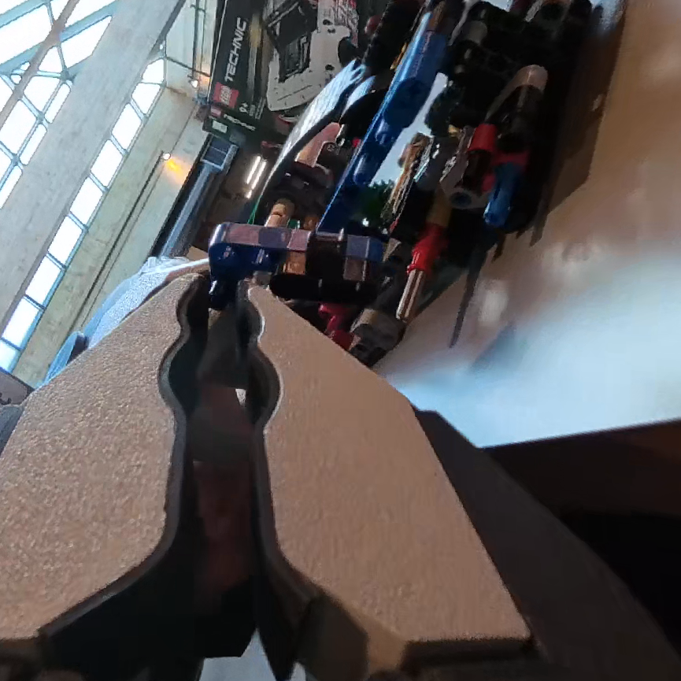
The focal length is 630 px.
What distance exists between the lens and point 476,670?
0.065 m

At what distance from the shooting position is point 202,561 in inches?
8.28

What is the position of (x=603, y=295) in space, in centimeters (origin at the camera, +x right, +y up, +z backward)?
(4.5, 0.8, -12.6)

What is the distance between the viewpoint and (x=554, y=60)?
0.191 meters

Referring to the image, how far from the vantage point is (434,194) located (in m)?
0.196

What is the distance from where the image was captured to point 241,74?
97.4 cm

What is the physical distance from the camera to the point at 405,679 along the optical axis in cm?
6.4

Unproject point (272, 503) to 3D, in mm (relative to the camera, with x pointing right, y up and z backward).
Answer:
(-9, -20, -78)

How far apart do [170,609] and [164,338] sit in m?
0.048

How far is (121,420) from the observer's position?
8.8 cm

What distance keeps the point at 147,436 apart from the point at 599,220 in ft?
0.335

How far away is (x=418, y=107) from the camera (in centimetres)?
15.1

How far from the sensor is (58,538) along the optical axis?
69 mm

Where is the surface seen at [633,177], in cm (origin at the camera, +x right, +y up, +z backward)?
(5.4, 3.1, -13.7)
